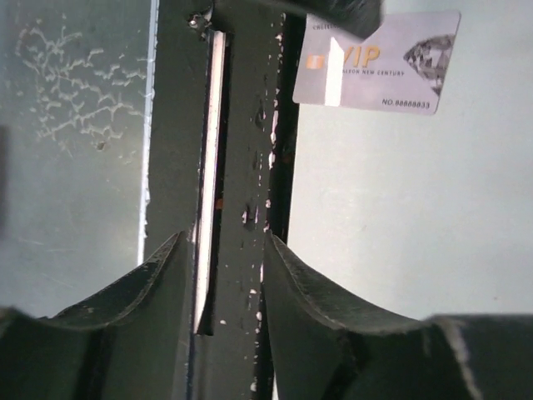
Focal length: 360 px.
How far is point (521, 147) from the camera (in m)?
0.172
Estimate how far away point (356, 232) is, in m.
0.218
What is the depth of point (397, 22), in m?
0.202
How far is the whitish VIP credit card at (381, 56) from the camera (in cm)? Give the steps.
Real span: about 8.6 cm
Endpoints: (302, 49), (449, 63)
Apparent span = sqrt((449 - 302)^2 + (63 - 49)^2) = 148 px
Distance = focal length * real span / apparent span = 360 * 8.6 / 148 = 20.9 cm
